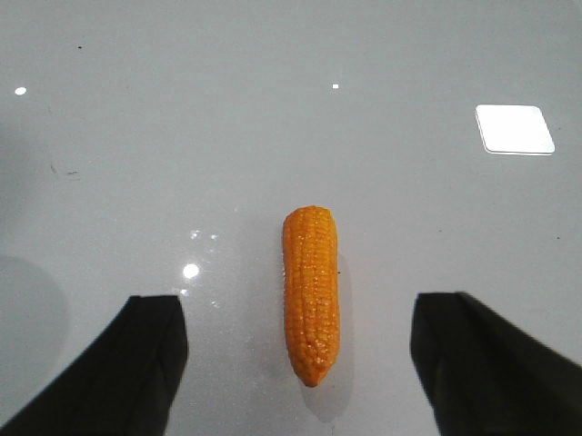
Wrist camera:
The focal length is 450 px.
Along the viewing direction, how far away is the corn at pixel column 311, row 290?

0.315 meters

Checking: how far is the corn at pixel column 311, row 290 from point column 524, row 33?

0.481 meters

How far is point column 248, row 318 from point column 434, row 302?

0.264 meters

